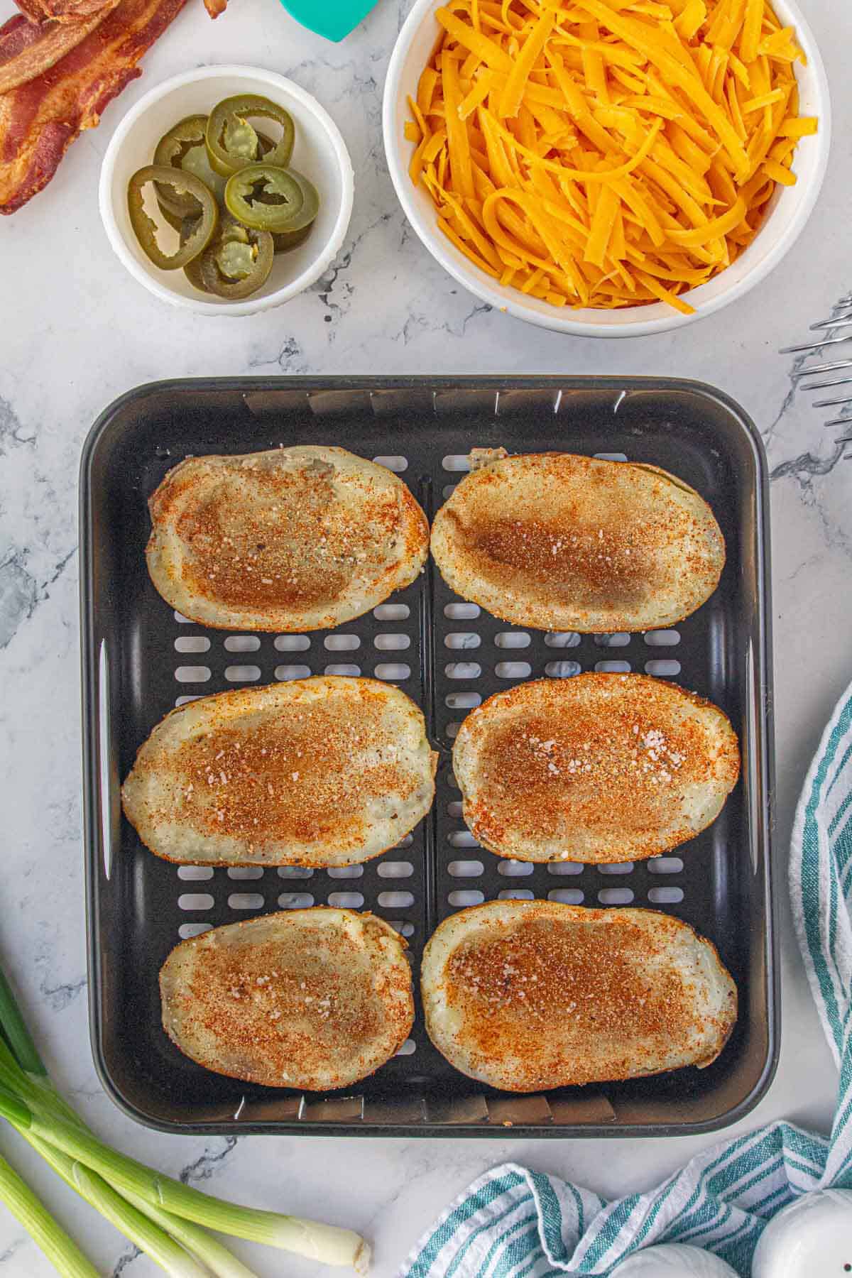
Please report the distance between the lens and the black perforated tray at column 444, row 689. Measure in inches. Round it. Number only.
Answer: 23
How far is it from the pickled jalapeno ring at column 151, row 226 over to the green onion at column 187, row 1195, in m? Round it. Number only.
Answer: 0.35
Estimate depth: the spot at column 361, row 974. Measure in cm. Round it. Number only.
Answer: 58
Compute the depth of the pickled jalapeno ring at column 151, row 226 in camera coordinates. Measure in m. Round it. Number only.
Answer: 0.58
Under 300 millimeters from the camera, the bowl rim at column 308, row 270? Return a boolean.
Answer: false
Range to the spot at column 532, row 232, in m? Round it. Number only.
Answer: 0.56
